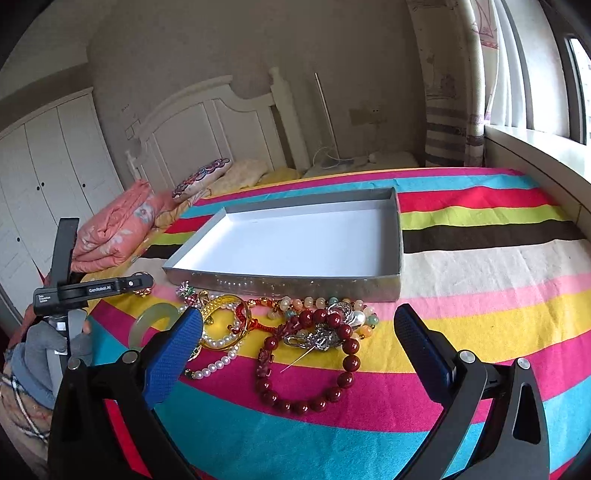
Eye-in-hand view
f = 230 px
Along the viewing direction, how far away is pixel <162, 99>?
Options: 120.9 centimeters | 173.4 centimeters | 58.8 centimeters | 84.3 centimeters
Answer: 120.9 centimeters
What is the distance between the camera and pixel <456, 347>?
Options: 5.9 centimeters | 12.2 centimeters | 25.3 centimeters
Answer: 12.2 centimeters
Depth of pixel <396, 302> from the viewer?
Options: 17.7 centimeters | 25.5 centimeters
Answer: 17.7 centimeters
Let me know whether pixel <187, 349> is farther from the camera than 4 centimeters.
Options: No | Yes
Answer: Yes
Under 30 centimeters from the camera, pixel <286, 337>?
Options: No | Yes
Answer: Yes
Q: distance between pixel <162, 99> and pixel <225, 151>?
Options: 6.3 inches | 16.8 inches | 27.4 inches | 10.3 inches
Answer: 27.4 inches
